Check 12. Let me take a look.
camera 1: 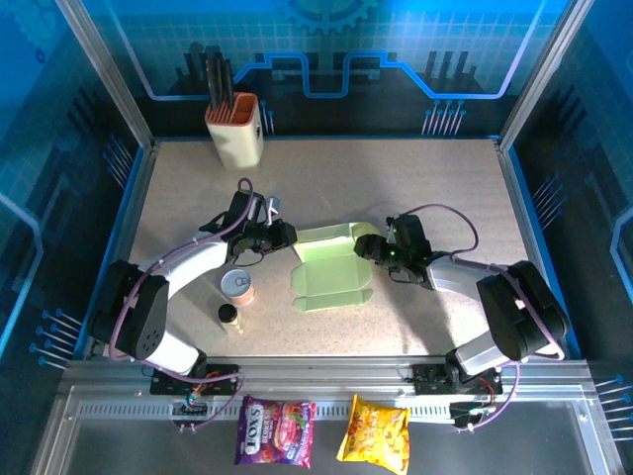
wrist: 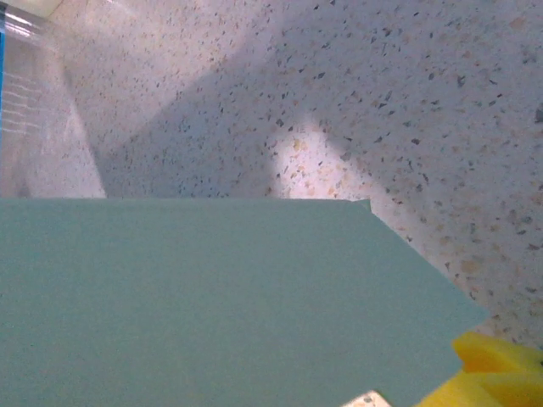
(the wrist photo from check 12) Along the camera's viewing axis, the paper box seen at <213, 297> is 69 mm out.
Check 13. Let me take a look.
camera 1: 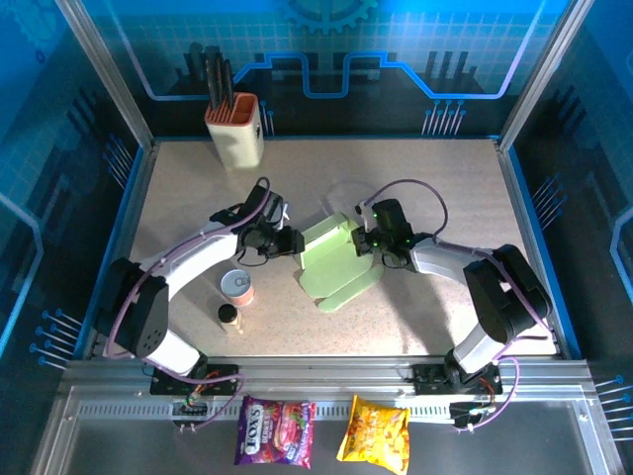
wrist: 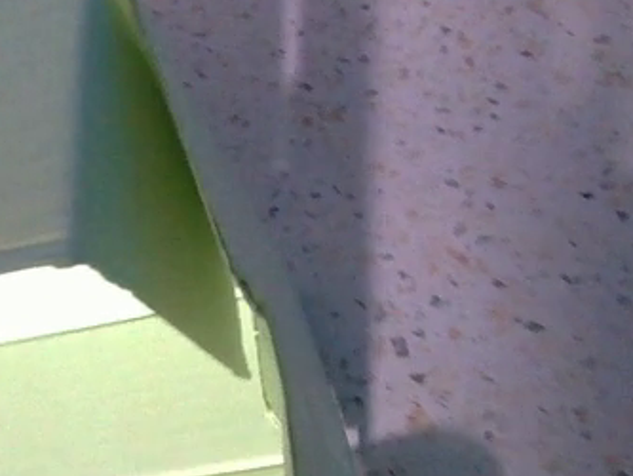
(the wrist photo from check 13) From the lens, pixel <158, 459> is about 155 mm away.
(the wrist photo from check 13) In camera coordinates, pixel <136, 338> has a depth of 167 mm.
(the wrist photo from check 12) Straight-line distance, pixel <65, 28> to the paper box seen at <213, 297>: 432 mm.
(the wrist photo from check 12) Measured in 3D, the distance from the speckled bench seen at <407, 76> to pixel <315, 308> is 92 mm.
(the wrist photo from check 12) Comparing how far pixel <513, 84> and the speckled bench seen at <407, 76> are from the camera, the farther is the speckled bench seen at <407, 76>.
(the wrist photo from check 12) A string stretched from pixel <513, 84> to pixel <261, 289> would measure 97 mm.
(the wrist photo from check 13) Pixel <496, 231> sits 166 mm from the camera.
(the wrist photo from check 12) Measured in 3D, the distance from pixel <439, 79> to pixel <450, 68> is 5 mm.
